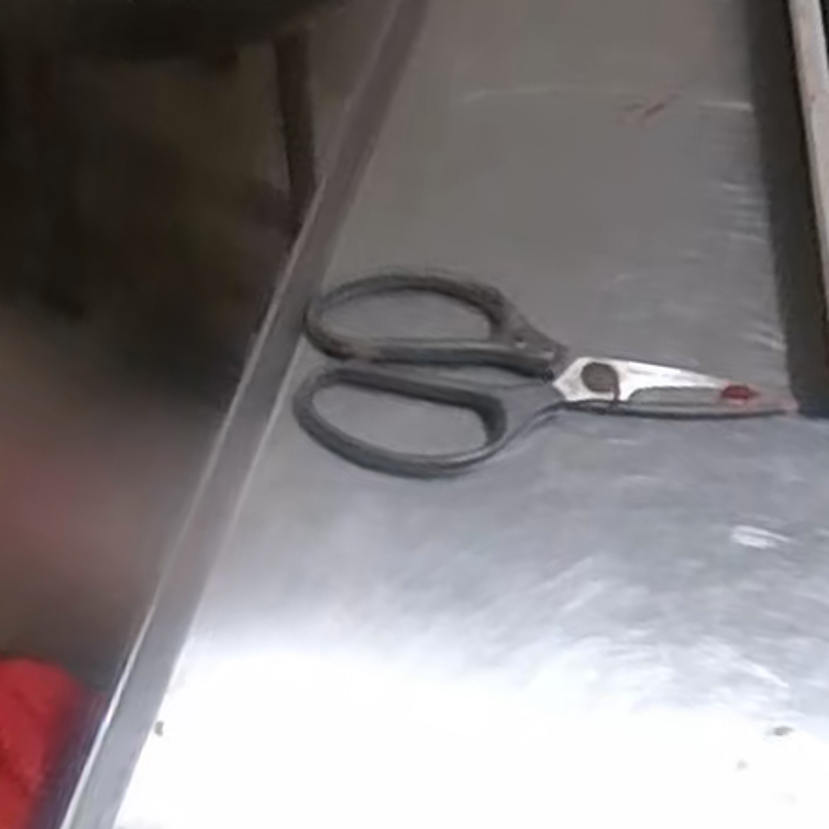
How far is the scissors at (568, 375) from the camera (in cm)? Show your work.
Edges: (311, 346), (791, 407)
True size across the line of sight ≈ 20.4 cm
Size in pixels = √((791 − 311)² + (407 − 346)²) = 484 px
Focal length ≈ 1310 px
Distance from the camera = focal length × true size / size in pixels = 1310 × 20.4 / 484 = 55.2 cm
